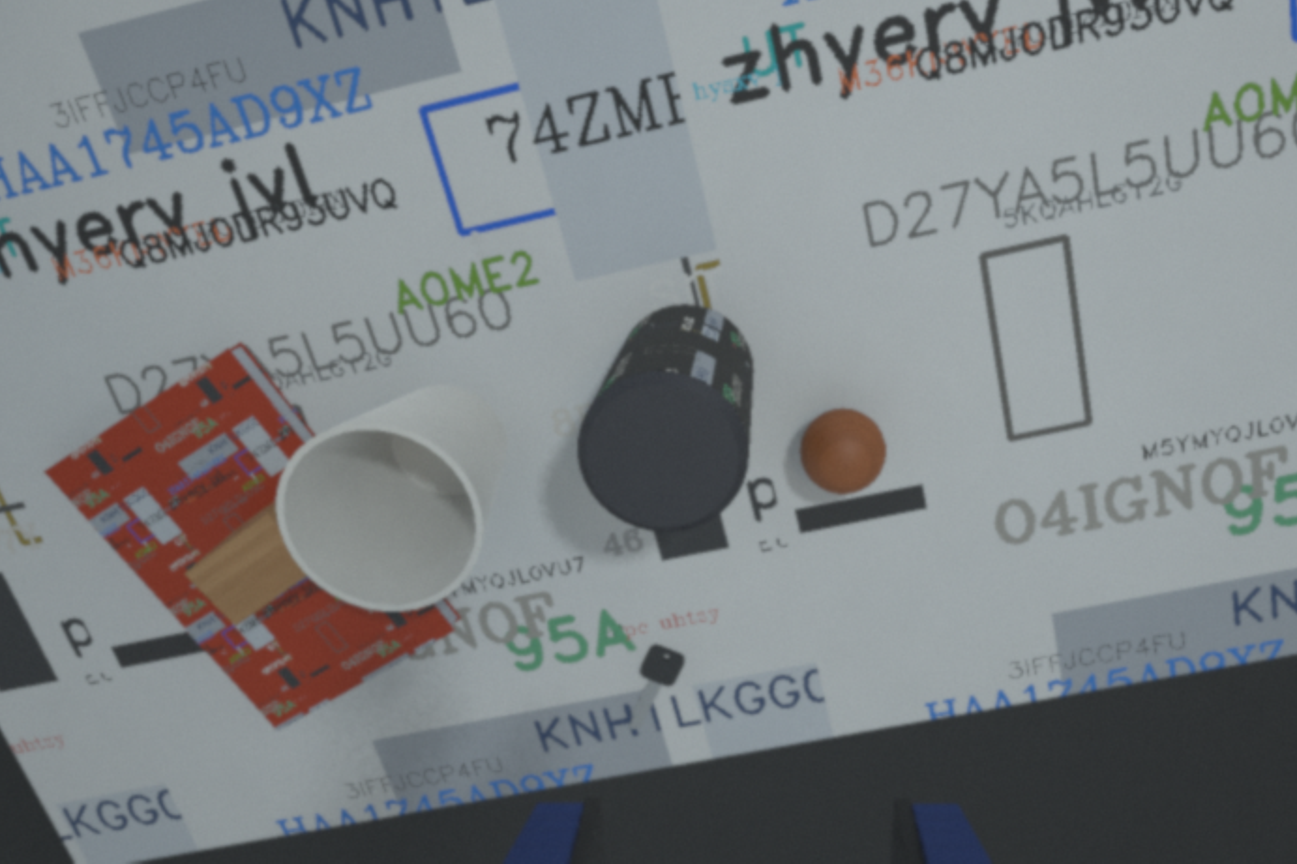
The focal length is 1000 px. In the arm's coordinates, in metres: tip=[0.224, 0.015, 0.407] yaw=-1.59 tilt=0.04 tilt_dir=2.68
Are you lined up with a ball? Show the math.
Ball: at (842, 450)
Spot straight below the gripper: (764, 264)
Gap right in the picture: about 0.038 m
Gap up in the picture: about -0.079 m
Picture right, in the arm's axes = (cos(yaw), sin(yaw)) = (cos(-1.59), sin(-1.59)) = (-0.019, -1.000)
Picture up, in the arm's axes = (-sin(yaw), cos(yaw)) = (1.000, -0.019)
Move = gap right * picture right + gap up * picture up = 0.038 * (-0.019, -1.000) + (-0.079) * (1.000, -0.019) = (-0.080, -0.036) m
New position = tip + move = (0.224, 0.015) + (-0.080, -0.036) = (0.144, -0.021) m
Distance to move = sqrt((-0.080)^2 + (-0.036)^2) = 0.088 m
Lined up (within 0.02 m)? 0.088 >= 0.02, so no
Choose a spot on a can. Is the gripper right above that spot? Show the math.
Can: at (671, 422)
Spot straight below the gripper: (764, 264)
Gap right in the picture: about -0.033 m
Gap up in the picture: about -0.038 m
Picture right, in the arm's axes = (cos(yaw), sin(yaw)) = (cos(-1.59), sin(-1.59)) = (-0.019, -1.000)
Picture up, in the arm's axes = (-sin(yaw), cos(yaw)) = (1.000, -0.019)
Move = gap right * picture right + gap up * picture up = -0.033 * (-0.019, -1.000) + (-0.038) * (1.000, -0.019) = (-0.037, 0.034) m
New position = tip + move = (0.224, 0.015) + (-0.037, 0.034) = (0.187, 0.049) m
Distance to move = sqrt((-0.037)^2 + 0.034^2) = 0.050 m
Lined up (within 0.02 m)? 0.050 >= 0.02, so no
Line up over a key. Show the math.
Key: at (656, 679)
Spot straight below the gripper: (764, 264)
Gap right in the picture: about -0.057 m
Gap up in the picture: about -0.229 m
Picture right, in the arm's axes = (cos(yaw), sin(yaw)) = (cos(-1.59), sin(-1.59)) = (-0.019, -1.000)
Picture up, in the arm's axes = (-sin(yaw), cos(yaw)) = (1.000, -0.019)
Move = gap right * picture right + gap up * picture up = -0.057 * (-0.019, -1.000) + (-0.229) * (1.000, -0.019) = (-0.228, 0.061) m
New position = tip + move = (0.224, 0.015) + (-0.228, 0.061) = (-0.004, 0.076) m
Distance to move = sqrt((-0.228)^2 + 0.061^2) = 0.236 m
Lined up already (within 0.02 m)? 0.236 >= 0.02, so no
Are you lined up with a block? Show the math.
Block: at (248, 568)
Spot straight below the gripper: (764, 264)
Gap right in the picture: about -0.236 m
Gap up in the picture: about -0.133 m
Picture right, in the arm's axes = (cos(yaw), sin(yaw)) = (cos(-1.59), sin(-1.59)) = (-0.019, -1.000)
Picture up, in the arm's axes = (-sin(yaw), cos(yaw)) = (1.000, -0.019)
Move = gap right * picture right + gap up * picture up = -0.236 * (-0.019, -1.000) + (-0.133) * (1.000, -0.019) = (-0.129, 0.239) m
New position = tip + move = (0.224, 0.015) + (-0.129, 0.239) = (0.095, 0.254) m
Distance to move = sqrt((-0.129)^2 + 0.239^2) = 0.272 m
Lined up (within 0.02 m)? 0.272 >= 0.02, so no
